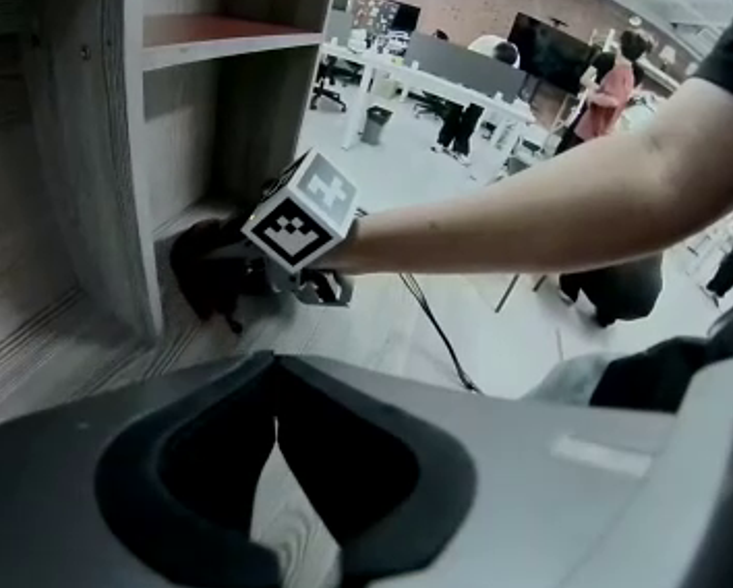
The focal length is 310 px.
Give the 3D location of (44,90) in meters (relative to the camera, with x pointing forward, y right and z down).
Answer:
(0.101, -0.204, -0.123)

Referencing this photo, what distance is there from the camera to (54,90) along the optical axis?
100mm

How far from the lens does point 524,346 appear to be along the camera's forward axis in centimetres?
164.2

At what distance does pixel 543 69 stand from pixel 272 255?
525.4 cm

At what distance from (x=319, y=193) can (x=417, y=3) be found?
5049mm

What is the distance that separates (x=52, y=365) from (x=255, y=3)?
459 mm

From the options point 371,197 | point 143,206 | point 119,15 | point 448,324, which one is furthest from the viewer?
point 371,197

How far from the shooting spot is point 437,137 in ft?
10.65

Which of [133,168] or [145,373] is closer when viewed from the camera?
[133,168]

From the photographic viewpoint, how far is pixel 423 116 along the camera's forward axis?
145.60 inches

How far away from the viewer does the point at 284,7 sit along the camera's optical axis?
242mm

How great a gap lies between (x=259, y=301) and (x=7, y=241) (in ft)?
0.91

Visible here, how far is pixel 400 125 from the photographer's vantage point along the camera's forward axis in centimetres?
322.9

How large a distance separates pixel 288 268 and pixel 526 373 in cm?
156.7

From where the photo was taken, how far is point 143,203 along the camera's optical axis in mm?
152

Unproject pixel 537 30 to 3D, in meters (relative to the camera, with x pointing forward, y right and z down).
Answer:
(3.320, 2.645, -3.282)

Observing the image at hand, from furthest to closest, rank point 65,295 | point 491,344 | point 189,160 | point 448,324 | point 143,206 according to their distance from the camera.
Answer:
point 491,344 → point 448,324 → point 189,160 → point 65,295 → point 143,206

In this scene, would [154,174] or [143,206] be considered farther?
[154,174]

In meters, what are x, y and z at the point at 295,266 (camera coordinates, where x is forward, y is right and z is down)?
(0.277, -0.063, -0.024)

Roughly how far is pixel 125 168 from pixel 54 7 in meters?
0.11

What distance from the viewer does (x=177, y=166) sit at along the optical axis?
326 mm

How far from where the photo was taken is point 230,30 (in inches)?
6.66

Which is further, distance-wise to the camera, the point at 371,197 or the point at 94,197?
the point at 371,197
